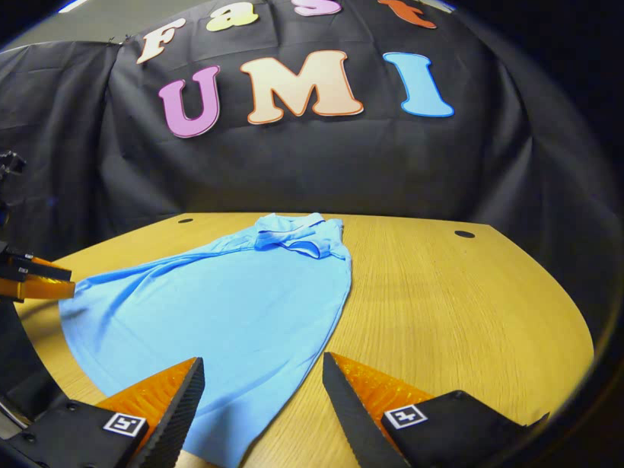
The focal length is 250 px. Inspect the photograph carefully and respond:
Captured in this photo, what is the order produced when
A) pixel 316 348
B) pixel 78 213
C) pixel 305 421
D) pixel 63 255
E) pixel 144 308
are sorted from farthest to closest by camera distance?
pixel 78 213
pixel 63 255
pixel 144 308
pixel 316 348
pixel 305 421

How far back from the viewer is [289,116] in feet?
2.274

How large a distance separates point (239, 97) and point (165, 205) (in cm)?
57.0

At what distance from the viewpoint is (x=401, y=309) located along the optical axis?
263 mm

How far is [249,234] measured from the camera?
20.34 inches

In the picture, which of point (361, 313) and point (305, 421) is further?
point (361, 313)

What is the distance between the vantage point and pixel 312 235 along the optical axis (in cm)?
54.4

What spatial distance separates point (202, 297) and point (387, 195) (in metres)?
0.628

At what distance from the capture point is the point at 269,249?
1.468 ft

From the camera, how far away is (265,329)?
0.737 ft

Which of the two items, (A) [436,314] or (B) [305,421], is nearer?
(B) [305,421]

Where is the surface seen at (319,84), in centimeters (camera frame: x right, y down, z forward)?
(5.7, -53.9, 64.6)

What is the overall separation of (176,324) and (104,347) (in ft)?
0.296

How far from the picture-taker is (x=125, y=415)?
4.4 centimetres

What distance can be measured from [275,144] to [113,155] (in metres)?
0.745

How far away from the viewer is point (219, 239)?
469mm

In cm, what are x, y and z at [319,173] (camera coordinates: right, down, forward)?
(2.9, -21.6, 74.7)
